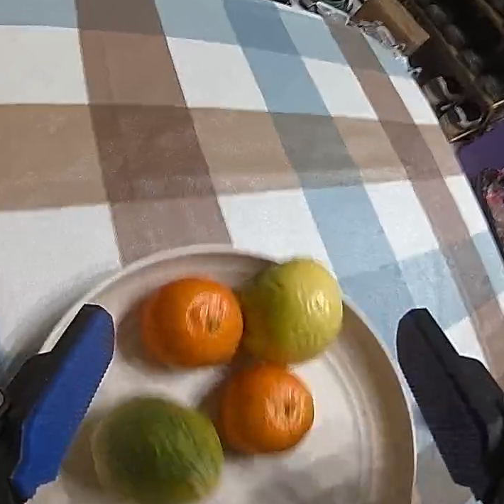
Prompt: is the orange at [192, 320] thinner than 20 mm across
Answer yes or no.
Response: no

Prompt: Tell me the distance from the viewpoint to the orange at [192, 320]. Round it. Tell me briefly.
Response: From where the picture was taken, the orange at [192, 320] is about 0.16 m away.

